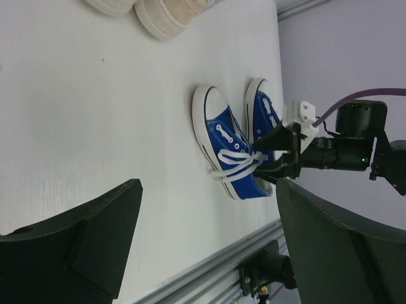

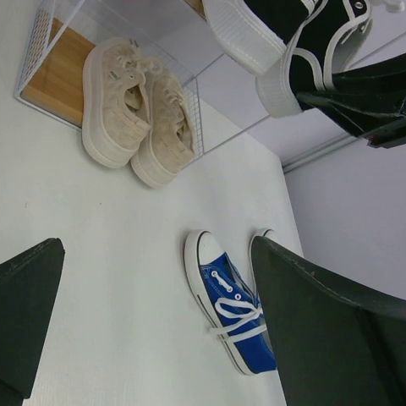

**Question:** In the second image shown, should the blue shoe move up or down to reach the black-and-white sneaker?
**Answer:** up

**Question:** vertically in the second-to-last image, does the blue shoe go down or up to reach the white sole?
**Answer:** up

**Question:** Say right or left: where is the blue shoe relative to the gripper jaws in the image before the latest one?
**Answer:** right

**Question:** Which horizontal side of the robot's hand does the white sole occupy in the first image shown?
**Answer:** left

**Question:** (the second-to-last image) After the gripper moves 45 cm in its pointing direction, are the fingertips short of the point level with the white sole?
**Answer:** no

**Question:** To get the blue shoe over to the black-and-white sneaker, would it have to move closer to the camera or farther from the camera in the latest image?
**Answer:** closer

